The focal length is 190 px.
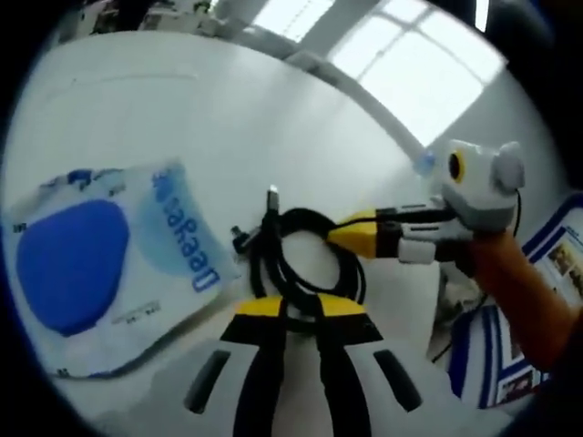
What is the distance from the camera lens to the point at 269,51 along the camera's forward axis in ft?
5.351

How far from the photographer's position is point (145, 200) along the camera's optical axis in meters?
0.096

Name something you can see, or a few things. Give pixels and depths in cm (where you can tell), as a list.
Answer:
- orange sleeve [516, 291]
- white table [182, 118]: 17.0 cm
- coiled black cable [305, 264]
- pouch [99, 264]

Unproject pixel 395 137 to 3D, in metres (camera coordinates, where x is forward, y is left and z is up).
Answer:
(1.846, -1.075, 0.858)

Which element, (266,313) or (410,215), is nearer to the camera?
(266,313)

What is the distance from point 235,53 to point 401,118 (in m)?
1.910

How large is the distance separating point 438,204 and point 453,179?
0.039 m

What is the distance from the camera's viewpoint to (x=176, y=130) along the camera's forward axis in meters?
0.156

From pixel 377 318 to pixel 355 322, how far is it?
119mm

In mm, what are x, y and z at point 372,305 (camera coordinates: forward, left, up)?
(176, -76, -95)

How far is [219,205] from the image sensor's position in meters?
0.143

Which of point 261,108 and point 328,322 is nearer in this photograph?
point 328,322

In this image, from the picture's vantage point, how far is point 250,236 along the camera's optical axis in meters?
0.126

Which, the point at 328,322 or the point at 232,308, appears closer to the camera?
the point at 328,322

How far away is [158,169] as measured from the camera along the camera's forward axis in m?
0.109

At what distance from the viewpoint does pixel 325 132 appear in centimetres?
39.5

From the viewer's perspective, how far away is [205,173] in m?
0.151

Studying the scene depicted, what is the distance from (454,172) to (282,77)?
2.045 ft
